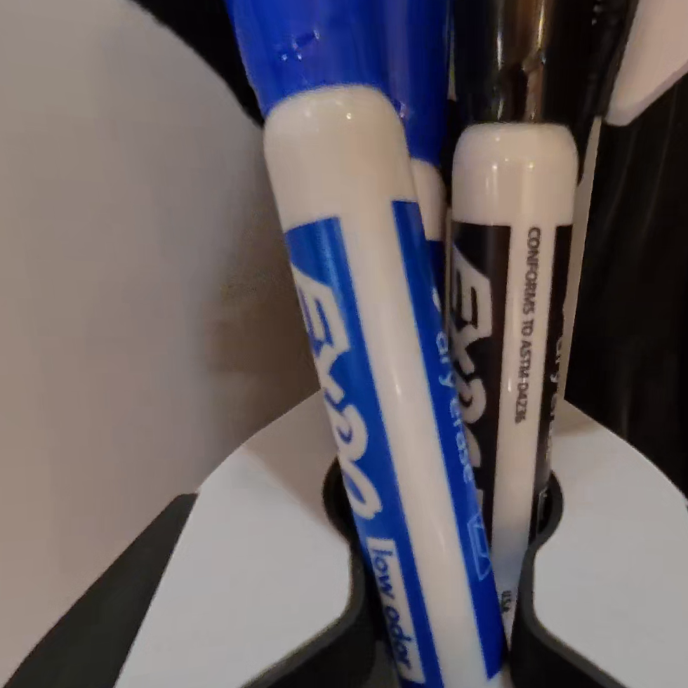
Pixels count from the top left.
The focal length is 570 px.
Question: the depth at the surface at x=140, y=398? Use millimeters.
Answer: About 139 millimeters

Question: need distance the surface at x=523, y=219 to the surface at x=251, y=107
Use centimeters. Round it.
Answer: About 5 centimeters

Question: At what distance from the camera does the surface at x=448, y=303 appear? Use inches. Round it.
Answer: About 3 inches

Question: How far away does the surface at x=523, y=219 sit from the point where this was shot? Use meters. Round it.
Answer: About 0.07 meters

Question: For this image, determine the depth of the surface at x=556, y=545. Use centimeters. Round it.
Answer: About 8 centimeters

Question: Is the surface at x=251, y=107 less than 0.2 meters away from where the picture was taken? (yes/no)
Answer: Yes

